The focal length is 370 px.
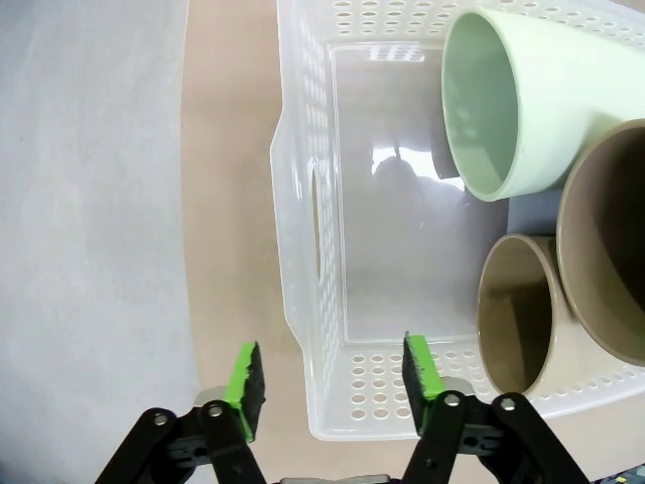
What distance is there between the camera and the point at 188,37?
18.7 centimetres

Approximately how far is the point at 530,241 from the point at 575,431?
9.47 inches

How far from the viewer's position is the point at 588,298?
0.403 feet

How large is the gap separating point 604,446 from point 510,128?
0.343 m

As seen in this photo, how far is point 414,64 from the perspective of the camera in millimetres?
182

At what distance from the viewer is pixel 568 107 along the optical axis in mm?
103

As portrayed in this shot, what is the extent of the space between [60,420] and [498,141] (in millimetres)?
1664

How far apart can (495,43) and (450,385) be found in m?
0.152

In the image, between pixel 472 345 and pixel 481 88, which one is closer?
pixel 481 88

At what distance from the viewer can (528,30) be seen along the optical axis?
101mm

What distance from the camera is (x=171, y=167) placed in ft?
2.518

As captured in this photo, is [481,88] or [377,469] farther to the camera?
[377,469]

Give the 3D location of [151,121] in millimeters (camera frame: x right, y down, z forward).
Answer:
(-389, -287, 739)

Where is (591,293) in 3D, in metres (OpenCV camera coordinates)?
(0.113, 0.020, 0.124)

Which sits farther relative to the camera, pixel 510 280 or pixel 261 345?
pixel 261 345

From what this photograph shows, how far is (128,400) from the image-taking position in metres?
0.984

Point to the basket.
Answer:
(303, 253)

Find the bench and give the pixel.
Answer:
(223, 151)

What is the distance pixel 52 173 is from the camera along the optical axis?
0.800 m

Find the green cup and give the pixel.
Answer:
(514, 101)
